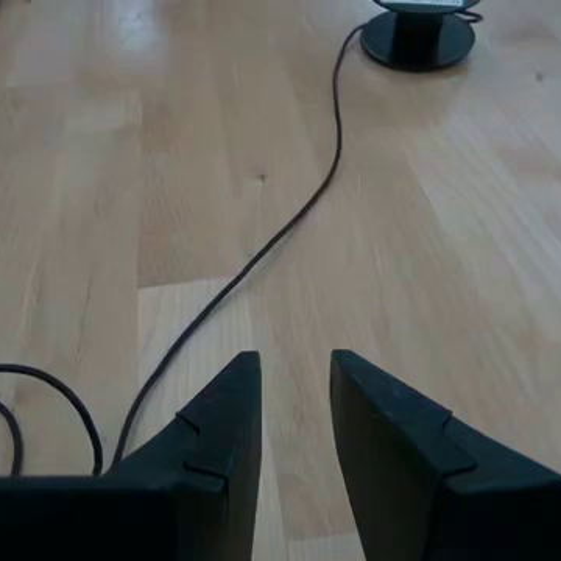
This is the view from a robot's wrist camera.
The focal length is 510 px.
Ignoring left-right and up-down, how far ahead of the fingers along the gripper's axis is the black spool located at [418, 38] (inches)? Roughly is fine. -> 10
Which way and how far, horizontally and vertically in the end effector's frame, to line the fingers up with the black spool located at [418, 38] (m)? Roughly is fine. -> right by 0.09, then up by 0.09
